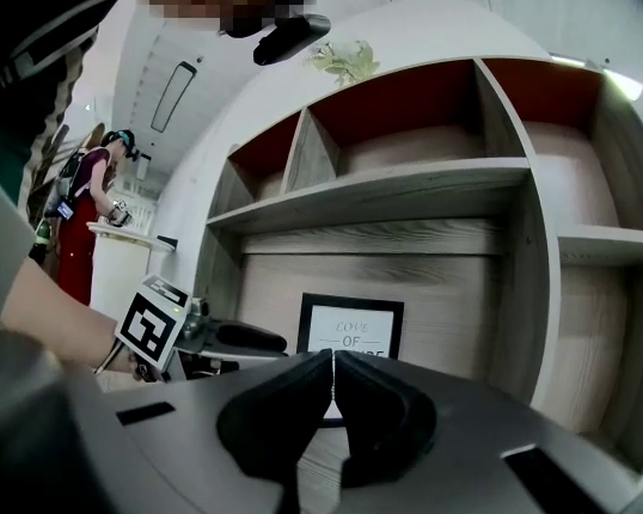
**Measure the straight-line distance from the spot at pixel <449, 369> to the shelf @ <426, 190>. No need to be exact.**
about 25 centimeters

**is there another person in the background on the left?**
yes, there is

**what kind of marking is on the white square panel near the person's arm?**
a black and white blocky marker

**Please report the distance between the lens and the spot at pixel <190, 166>. No need to be exact.**
about 159 centimeters

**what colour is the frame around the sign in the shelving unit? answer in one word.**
black

